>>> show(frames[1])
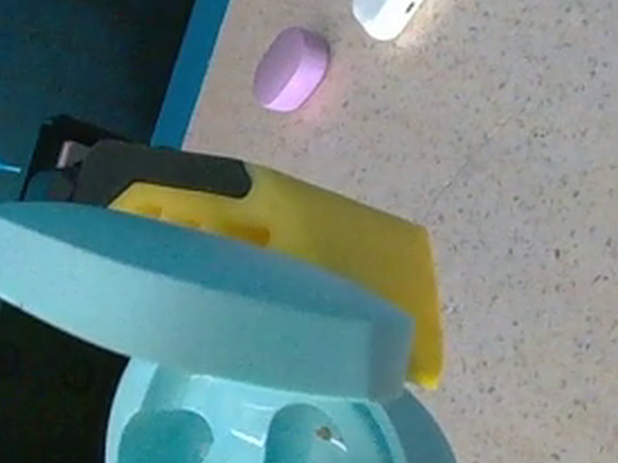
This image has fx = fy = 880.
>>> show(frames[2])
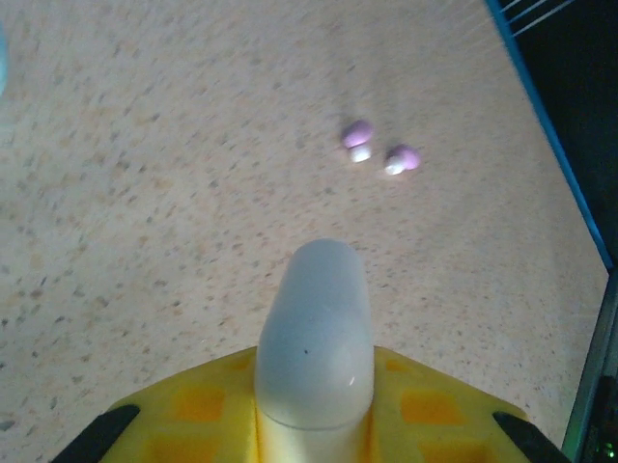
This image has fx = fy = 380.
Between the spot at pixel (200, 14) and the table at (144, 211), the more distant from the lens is the spot at pixel (200, 14).
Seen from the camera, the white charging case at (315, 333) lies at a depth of 6.3 cm.
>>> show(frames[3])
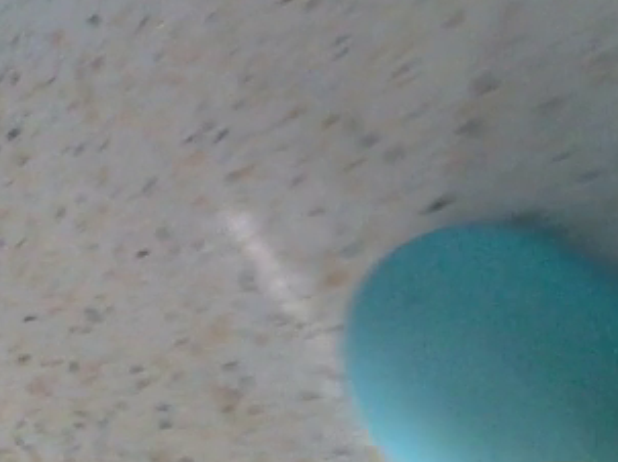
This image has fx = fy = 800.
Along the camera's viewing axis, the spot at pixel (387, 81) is 14.5 cm out.
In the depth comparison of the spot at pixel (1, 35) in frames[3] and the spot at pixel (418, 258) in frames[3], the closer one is the spot at pixel (418, 258) in frames[3].
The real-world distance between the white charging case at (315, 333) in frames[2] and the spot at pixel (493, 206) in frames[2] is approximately 33.0 cm.
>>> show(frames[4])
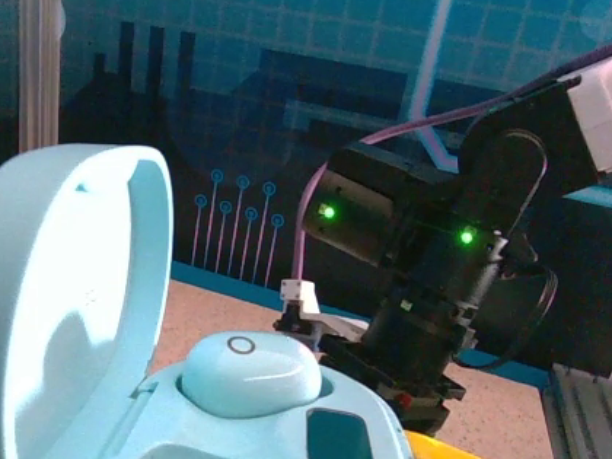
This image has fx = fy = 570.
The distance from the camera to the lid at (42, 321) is 8.8 cm.
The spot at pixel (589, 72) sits 30.7 cm from the camera.
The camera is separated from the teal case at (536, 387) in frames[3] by 12.1 cm.
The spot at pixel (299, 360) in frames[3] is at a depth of 15.6 cm.
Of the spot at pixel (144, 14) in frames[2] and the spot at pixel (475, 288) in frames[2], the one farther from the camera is the spot at pixel (475, 288) in frames[2].
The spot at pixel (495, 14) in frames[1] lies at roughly 47.0 cm from the camera.
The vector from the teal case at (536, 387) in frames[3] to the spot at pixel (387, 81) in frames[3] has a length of 5.9 cm.
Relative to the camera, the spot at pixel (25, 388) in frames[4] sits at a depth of 8.0 cm.
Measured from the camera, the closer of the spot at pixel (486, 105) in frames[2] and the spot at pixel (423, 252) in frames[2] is the spot at pixel (423, 252) in frames[2].
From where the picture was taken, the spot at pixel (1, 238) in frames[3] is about 18.8 cm away.
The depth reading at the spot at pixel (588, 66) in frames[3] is 13.1 cm.
